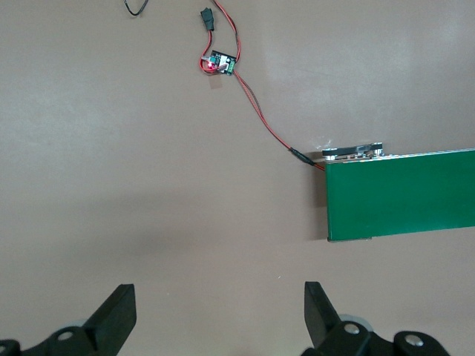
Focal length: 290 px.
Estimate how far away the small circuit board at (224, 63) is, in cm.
54.8
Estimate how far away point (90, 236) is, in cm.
61.9
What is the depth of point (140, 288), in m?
0.64
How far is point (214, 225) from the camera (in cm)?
61.5
